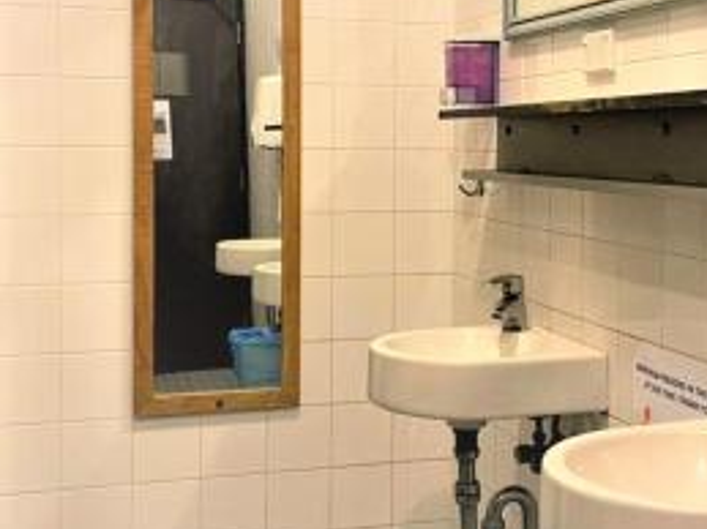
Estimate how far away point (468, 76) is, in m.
2.643
